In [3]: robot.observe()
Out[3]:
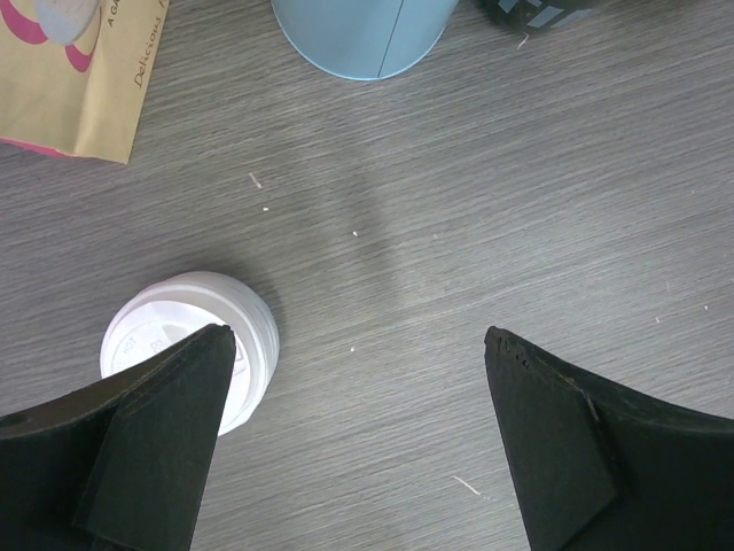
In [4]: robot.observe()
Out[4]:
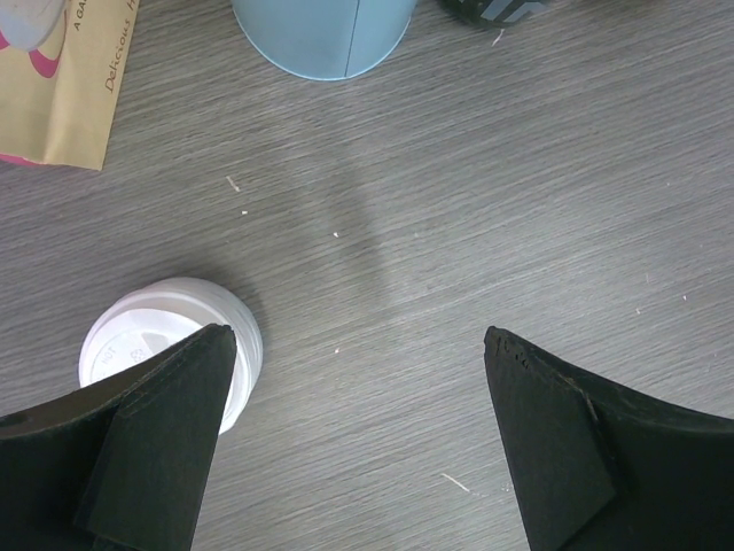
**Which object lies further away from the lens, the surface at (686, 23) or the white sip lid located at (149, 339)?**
The surface at (686, 23)

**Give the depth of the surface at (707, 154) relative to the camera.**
292 mm

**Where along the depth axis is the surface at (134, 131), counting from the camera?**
255 mm

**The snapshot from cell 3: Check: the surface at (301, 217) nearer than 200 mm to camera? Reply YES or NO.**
NO

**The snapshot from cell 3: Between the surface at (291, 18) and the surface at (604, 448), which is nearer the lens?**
The surface at (604, 448)

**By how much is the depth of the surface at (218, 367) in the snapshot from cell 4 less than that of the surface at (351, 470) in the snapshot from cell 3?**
165 mm

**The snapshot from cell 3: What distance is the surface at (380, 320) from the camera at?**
285 mm

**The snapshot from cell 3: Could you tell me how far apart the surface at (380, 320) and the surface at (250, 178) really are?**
117 mm

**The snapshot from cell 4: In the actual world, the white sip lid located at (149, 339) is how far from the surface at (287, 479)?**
134 mm

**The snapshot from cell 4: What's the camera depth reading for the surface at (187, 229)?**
266 mm

